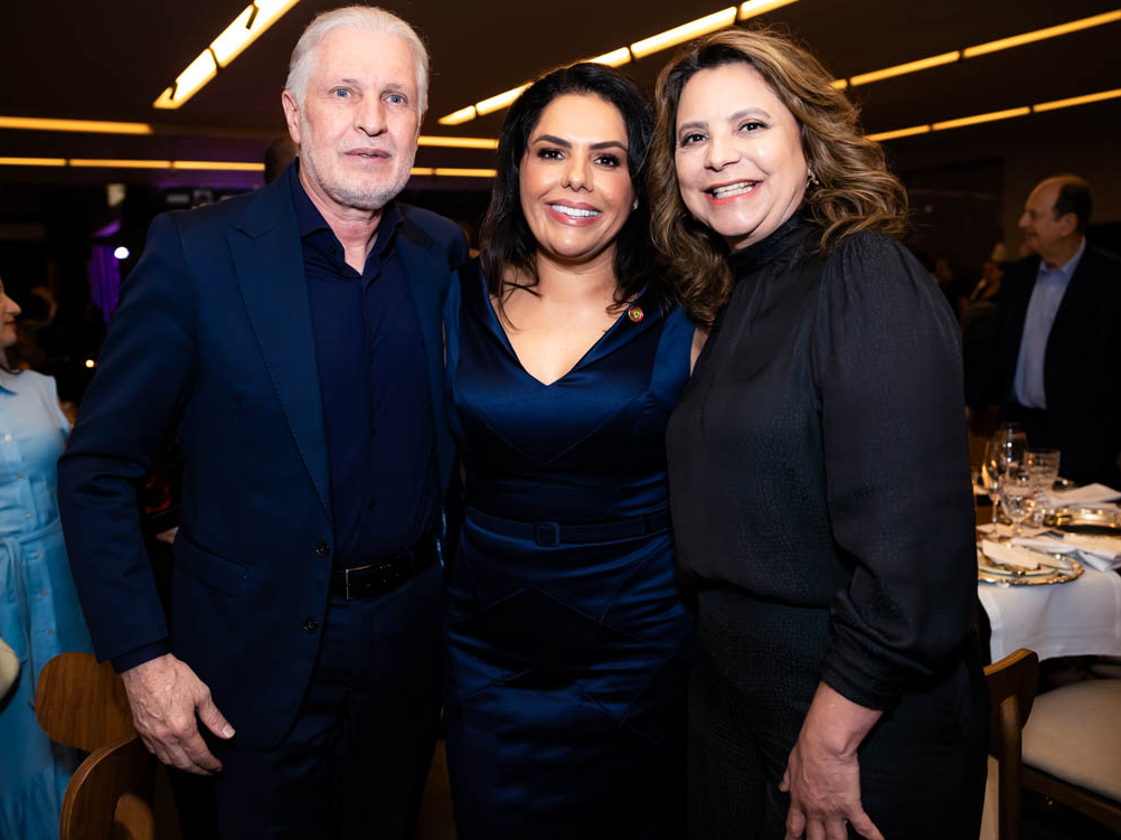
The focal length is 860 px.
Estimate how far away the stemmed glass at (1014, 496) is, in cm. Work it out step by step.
Edges: (1009, 463), (1017, 535)
Real size ≈ 22.6 cm
Size in the image = sqrt((1017 - 1009)^2 + (535 - 463)^2) = 72 px
Depth = focal length * real size / size in the image = 860 * 22.6 / 72 = 269.9 cm
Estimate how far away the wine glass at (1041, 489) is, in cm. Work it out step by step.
Edges: (1038, 450), (1038, 524)
Real size ≈ 23.2 cm
Size in the image = 524 - 450 = 74 px
Depth = focal length * real size / size in the image = 860 * 23.2 / 74 = 269.6 cm
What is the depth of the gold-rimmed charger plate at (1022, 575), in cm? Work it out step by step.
Edges: (979, 567), (1083, 571)
Real size ≈ 28.7 cm
Size in the image = sqrt((1083 - 979)^2 + (571 - 567)^2) = 104 px
Depth = focal length * real size / size in the image = 860 * 28.7 / 104 = 237.3 cm
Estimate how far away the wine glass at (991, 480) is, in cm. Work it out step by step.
Edges: (987, 441), (992, 523)
Real size ≈ 27.0 cm
Size in the image = sqrt((992 - 987)^2 + (523 - 441)^2) = 82 px
Depth = focal length * real size / size in the image = 860 * 27.0 / 82 = 283.2 cm
